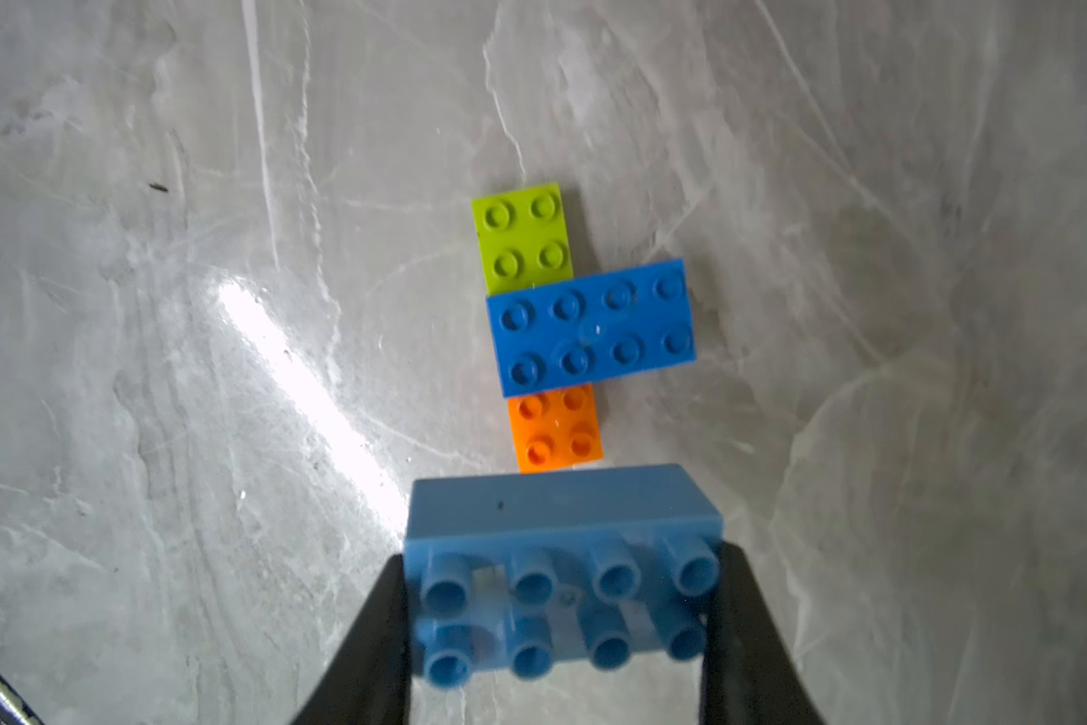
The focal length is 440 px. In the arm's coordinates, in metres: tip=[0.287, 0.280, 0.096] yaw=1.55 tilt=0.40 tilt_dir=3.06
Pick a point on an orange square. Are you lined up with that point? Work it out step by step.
Orange square: at (554, 419)
Going straight down, the gripper lands at: (512, 581)
Error right in the image ≈ 0.017 m
Error up in the image ≈ 0.015 m
Image right, in the arm's axes = (cos(yaw), sin(yaw)) = (cos(1.55), sin(1.55)) = (0.021, 1.000)
Image up, in the arm's axes = (-sin(yaw), cos(yaw)) = (-1.000, 0.021)
Move = error right × image right + error up × image up = 0.017 × (0.021, 1.000) + 0.015 × (-1.000, 0.021) = (-0.015, 0.017) m
New position = tip + move = (0.287, 0.280) + (-0.015, 0.017) = (0.272, 0.297) m
Distance to move = √((-0.015)² + 0.017²) = 0.023 m
Lined up (within 0.02 m)? 0.023 ≥ 0.02, so no
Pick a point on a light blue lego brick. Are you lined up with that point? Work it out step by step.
Light blue lego brick: at (558, 567)
Going straight down, the gripper lands at: (512, 581)
Error right in the image ≈ 0.009 m
Error up in the image ≈ 0.008 m
Image right, in the arm's axes = (cos(yaw), sin(yaw)) = (cos(1.55), sin(1.55)) = (0.021, 1.000)
Image up, in the arm's axes = (-sin(yaw), cos(yaw)) = (-1.000, 0.021)
Move = error right × image right + error up × image up = 0.009 × (0.021, 1.000) + 0.008 × (-1.000, 0.021) = (-0.008, 0.009) m
New position = tip + move = (0.287, 0.280) + (-0.008, 0.009) = (0.279, 0.289) m
Distance to move = √((-0.008)² + 0.009²) = 0.012 m
Lined up (within 0.02 m)? 0.012 < 0.02, so yes
